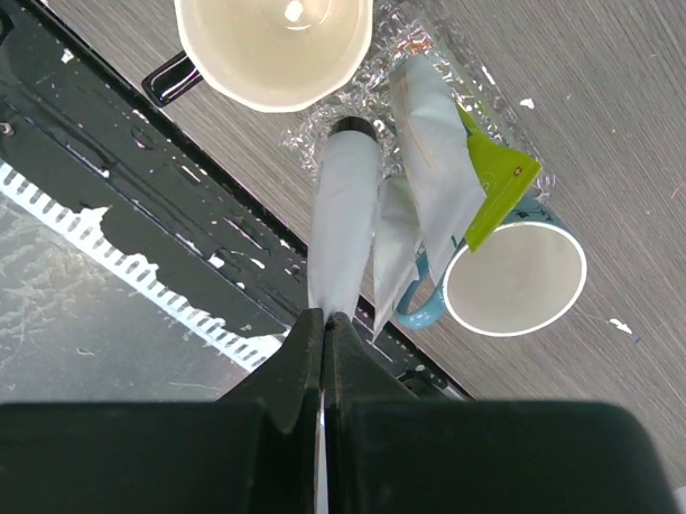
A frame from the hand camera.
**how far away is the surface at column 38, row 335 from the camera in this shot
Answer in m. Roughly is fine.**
0.43 meters

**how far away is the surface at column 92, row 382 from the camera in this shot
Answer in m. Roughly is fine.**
0.47 meters

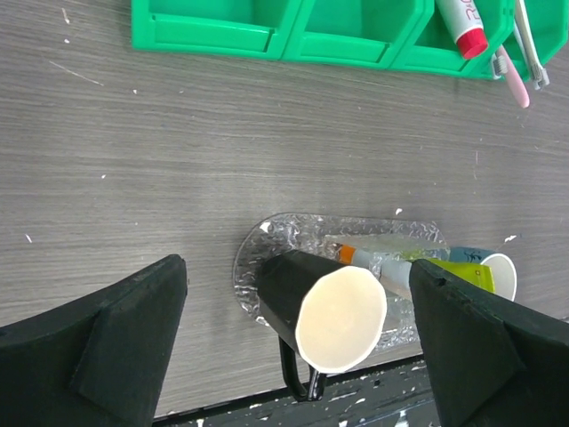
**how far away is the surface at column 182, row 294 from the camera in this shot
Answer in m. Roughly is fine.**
0.15 meters

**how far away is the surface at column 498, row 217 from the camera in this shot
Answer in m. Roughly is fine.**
0.54 meters

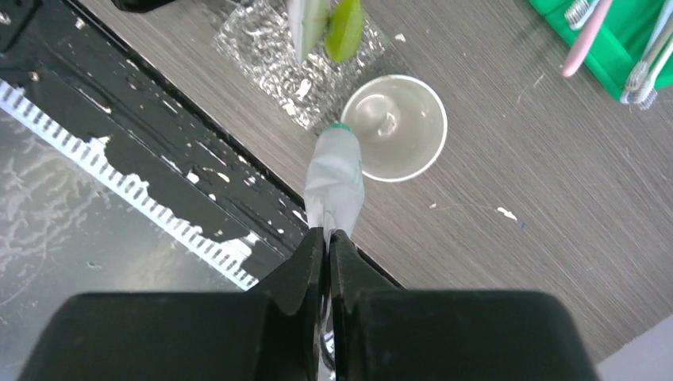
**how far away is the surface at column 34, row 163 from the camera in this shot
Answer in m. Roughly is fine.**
0.37 meters

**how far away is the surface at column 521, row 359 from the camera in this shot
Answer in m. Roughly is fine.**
0.03 meters

